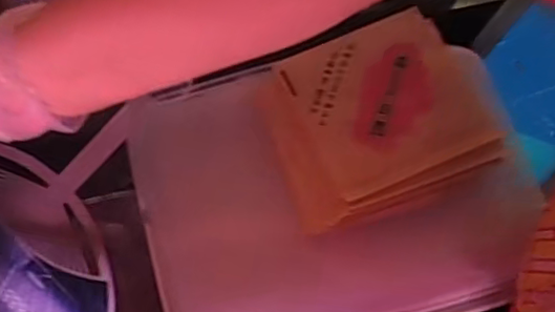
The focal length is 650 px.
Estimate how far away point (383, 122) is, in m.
0.504
